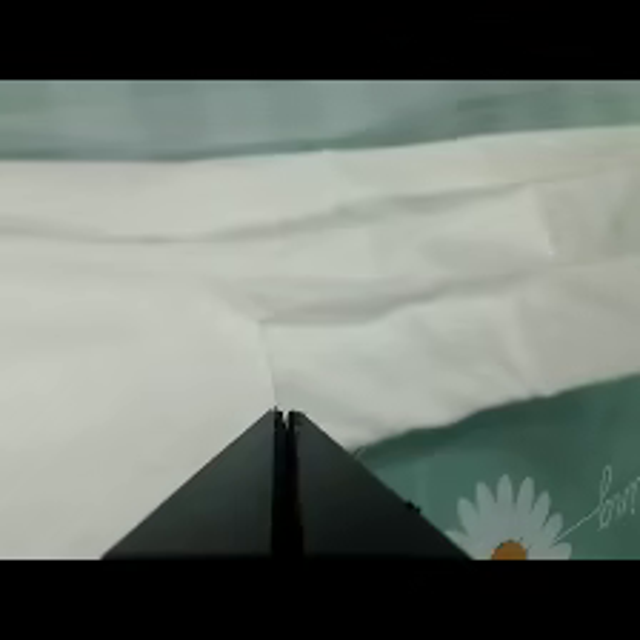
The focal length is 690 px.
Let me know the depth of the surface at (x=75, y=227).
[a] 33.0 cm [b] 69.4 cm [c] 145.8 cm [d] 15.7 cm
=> a
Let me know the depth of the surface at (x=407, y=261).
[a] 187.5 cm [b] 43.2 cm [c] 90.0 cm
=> b
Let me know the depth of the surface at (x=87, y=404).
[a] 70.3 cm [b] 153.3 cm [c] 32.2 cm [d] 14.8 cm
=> c
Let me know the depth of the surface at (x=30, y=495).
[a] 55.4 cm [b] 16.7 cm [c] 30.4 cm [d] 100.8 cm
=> c
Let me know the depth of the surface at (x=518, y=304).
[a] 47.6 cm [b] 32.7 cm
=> a
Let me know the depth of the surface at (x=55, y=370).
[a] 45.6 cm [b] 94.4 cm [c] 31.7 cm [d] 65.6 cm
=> c
